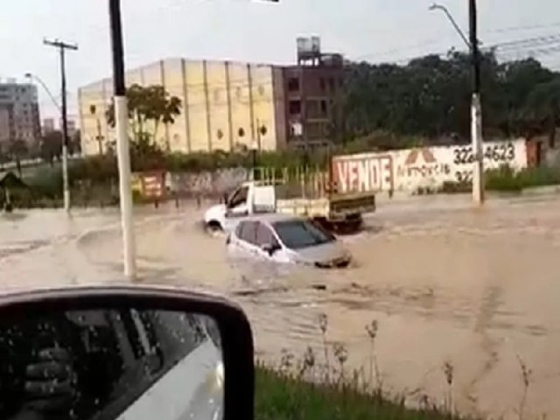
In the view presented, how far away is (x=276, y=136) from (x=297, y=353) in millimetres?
66009

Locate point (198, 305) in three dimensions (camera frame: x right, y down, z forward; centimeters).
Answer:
(-20, 24, 283)

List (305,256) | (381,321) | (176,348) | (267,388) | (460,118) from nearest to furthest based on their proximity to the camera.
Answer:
(176,348) → (267,388) → (381,321) → (305,256) → (460,118)

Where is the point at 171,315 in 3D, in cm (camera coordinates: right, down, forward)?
(-27, 26, 286)

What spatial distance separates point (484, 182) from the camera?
4447cm

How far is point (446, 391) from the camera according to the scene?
36.3ft

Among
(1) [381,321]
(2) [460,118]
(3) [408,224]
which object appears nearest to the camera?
(1) [381,321]

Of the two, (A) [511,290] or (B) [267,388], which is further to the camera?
(A) [511,290]

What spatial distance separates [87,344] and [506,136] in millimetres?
63947

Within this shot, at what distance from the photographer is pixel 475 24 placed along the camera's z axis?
132 feet

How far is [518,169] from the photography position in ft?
159

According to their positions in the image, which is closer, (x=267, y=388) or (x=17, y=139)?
(x=267, y=388)

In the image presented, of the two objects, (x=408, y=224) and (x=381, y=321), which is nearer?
(x=381, y=321)

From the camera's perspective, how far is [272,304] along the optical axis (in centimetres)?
1969

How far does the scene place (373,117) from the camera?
7856 cm

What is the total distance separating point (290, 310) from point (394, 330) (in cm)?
319

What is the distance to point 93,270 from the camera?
92.9 ft

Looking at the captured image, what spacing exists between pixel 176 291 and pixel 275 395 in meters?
4.73

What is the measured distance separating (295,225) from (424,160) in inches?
1034

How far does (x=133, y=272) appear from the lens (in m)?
20.0

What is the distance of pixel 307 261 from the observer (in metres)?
23.5

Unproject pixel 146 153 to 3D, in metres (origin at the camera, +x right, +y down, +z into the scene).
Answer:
(-8.11, -3.43, 69.81)

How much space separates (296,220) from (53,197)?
42.1m
